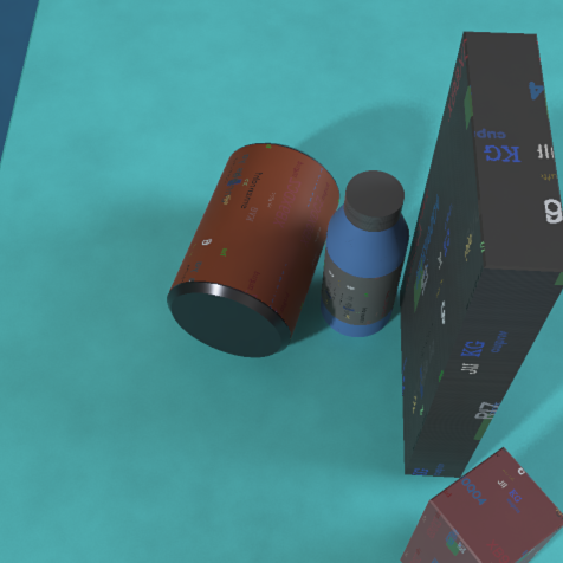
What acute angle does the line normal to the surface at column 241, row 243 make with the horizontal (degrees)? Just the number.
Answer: 89
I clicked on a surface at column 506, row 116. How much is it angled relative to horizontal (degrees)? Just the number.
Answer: 0
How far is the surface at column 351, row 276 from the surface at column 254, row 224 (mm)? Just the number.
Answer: 61
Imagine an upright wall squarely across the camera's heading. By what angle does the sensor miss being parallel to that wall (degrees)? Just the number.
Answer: 58
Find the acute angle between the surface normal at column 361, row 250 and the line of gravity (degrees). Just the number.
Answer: 68
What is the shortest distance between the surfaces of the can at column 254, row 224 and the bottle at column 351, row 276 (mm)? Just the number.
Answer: 4
